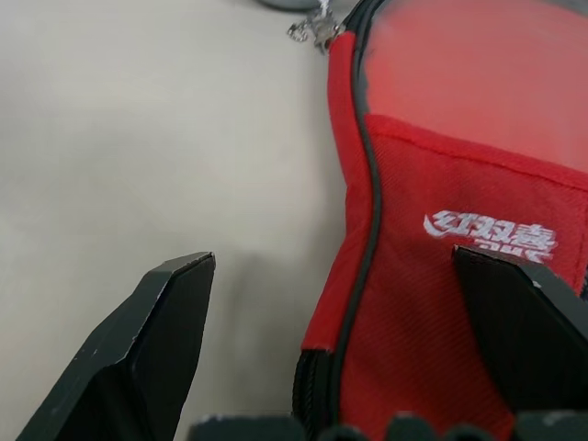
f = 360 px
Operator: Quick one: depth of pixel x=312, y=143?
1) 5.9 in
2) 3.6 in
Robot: 1
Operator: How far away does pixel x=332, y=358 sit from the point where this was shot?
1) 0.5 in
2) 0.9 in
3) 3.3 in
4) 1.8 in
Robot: 3
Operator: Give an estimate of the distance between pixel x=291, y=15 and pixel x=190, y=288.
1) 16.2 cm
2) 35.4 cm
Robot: 1
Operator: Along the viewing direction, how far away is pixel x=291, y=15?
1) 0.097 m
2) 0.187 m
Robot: 2
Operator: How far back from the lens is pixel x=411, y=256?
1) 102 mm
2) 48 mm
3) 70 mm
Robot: 1
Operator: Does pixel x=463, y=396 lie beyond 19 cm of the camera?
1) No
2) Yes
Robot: 1
